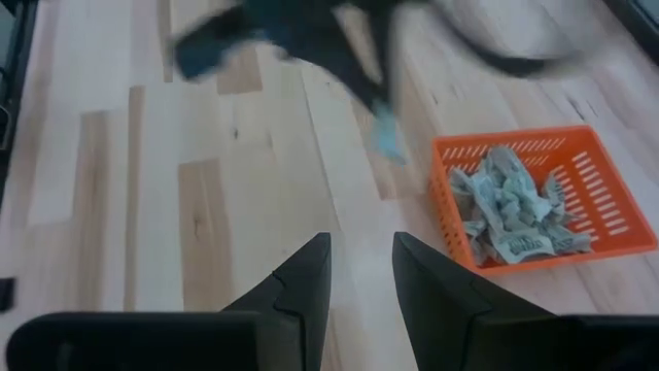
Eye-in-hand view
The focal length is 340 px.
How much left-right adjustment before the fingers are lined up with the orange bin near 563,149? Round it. Right 21 centimeters.
